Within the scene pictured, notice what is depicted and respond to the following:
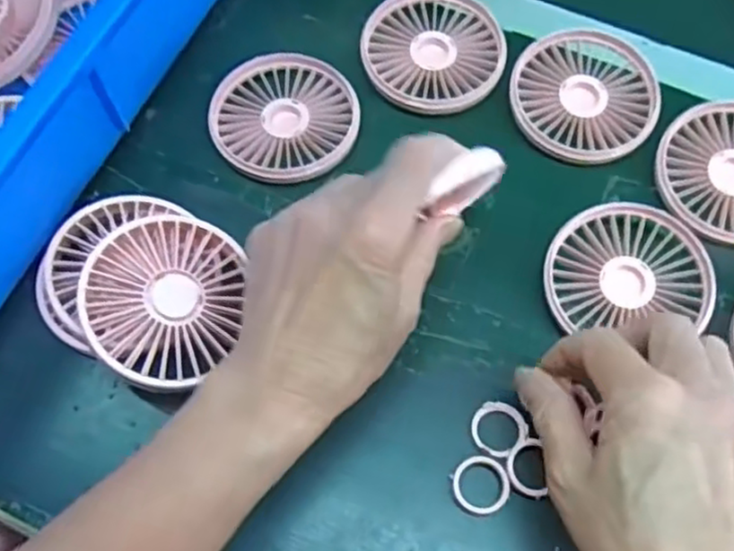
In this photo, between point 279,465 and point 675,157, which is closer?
point 279,465

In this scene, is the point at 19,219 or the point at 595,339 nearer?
the point at 595,339

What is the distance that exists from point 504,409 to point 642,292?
0.101 m

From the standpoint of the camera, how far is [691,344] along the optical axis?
0.290 m

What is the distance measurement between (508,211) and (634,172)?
3.14 inches

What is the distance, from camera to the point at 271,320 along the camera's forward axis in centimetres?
29.2

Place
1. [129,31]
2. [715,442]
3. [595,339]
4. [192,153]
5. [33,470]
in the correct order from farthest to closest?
[192,153] → [129,31] → [33,470] → [595,339] → [715,442]

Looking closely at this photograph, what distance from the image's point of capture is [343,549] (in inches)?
13.02

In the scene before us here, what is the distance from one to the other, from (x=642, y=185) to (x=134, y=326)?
0.975 ft

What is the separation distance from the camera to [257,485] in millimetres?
279

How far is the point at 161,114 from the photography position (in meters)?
0.443

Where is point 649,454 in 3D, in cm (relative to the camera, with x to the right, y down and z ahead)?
(10.5, 6.7, 25.8)

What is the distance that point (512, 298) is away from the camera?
39.2 cm

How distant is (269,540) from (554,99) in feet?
0.990

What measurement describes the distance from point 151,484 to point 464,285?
0.650 feet

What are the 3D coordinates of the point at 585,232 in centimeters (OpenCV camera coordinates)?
(12.2, -2.3, 39.5)

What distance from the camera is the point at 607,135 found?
42.5 cm

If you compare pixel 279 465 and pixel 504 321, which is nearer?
pixel 279 465

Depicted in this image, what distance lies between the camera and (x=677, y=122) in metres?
0.423

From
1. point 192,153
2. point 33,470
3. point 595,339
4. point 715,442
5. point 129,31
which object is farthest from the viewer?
point 192,153

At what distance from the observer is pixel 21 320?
378mm

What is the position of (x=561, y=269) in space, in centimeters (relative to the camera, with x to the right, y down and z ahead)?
(10.7, -0.3, 38.7)

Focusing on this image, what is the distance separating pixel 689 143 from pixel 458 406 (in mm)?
212
